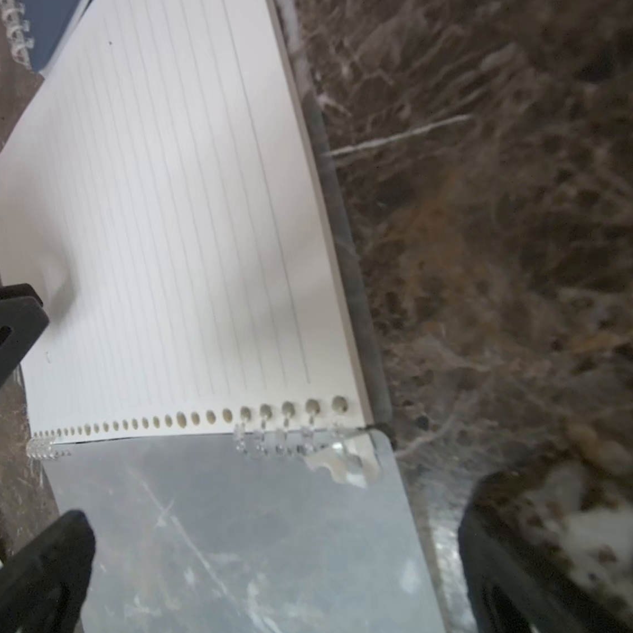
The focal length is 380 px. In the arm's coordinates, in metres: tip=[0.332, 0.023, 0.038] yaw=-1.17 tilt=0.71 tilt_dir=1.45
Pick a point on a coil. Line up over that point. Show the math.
Coil: at (280, 436)
Where the gripper would land: (335, 474)
Gap right in the picture ≈ -0.021 m
Gap up in the picture ≈ 0.006 m
Picture right, in the arm's axes = (cos(yaw), sin(yaw)) = (cos(-1.17), sin(-1.17)) = (0.390, -0.921)
Picture up, in the arm's axes = (-sin(yaw), cos(yaw)) = (0.921, 0.390)
Move = gap right × picture right + gap up × picture up = -0.021 × (0.390, -0.921) + 0.006 × (0.921, 0.390) = (-0.003, 0.022) m
New position = tip + move = (0.332, 0.023) + (-0.003, 0.022) = (0.329, 0.045) m
Length of the move = √((-0.003)² + 0.022²) = 0.022 m
Already lined up (within 0.02 m)? 0.022 ≥ 0.02, so no
